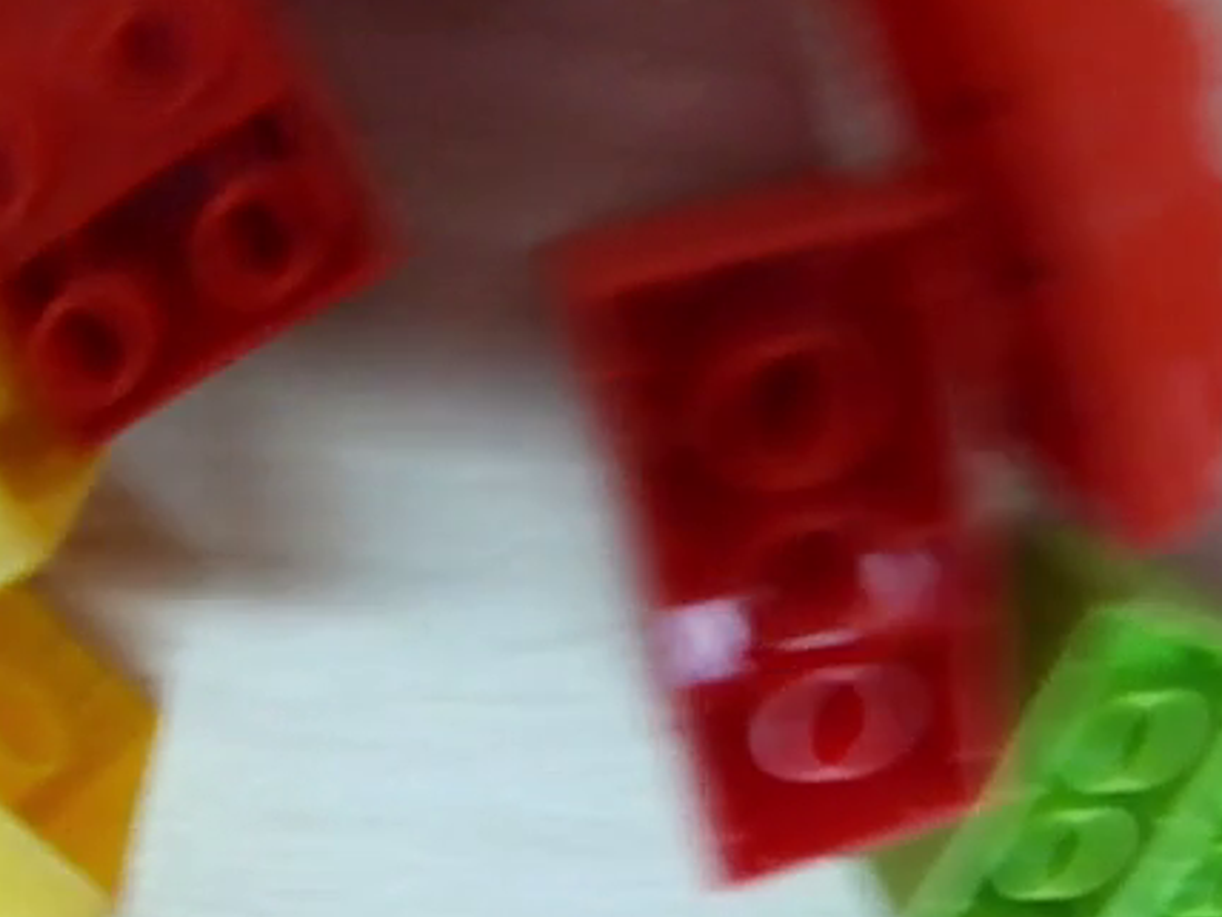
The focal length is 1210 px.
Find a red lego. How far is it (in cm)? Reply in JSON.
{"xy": [760, 341], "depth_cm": 9.6}
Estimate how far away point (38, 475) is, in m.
0.09
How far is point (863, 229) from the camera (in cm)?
9.3
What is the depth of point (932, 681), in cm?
11.3
